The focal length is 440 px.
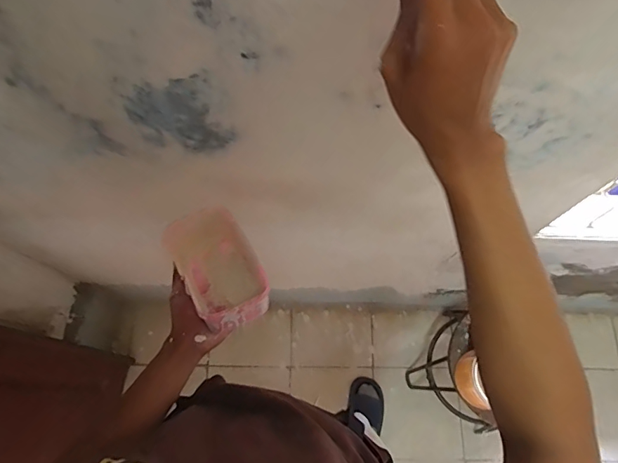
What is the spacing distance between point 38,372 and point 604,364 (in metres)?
1.838

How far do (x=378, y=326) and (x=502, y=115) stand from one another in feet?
3.846

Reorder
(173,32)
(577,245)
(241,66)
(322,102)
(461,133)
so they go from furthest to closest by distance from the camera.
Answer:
(577,245) > (322,102) > (241,66) > (173,32) > (461,133)

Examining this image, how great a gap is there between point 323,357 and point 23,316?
94.3cm

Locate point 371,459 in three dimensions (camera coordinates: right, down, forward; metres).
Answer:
(0.078, 0.282, 0.546)

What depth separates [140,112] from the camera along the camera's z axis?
21.94 inches

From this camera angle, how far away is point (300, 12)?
1.344 ft

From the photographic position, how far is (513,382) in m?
0.323

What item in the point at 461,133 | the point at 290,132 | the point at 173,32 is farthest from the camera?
the point at 290,132

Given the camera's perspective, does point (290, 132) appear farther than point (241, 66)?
Yes

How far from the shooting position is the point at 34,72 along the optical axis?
1.629 ft

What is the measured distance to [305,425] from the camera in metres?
0.478

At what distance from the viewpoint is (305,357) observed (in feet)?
5.217

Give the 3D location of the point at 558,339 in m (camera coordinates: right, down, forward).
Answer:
(0.168, 0.073, 0.297)

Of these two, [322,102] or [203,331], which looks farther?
[203,331]

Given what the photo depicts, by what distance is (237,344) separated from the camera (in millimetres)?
1581

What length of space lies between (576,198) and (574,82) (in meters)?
0.352

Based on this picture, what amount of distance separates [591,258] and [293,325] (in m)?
0.964

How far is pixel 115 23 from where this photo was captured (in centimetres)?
42.7

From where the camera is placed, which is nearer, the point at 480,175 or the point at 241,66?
the point at 480,175

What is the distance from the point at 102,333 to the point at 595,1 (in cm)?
168.1

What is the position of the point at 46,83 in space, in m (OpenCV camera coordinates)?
(-0.305, -0.173, 0.513)

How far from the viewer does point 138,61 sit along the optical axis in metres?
0.474
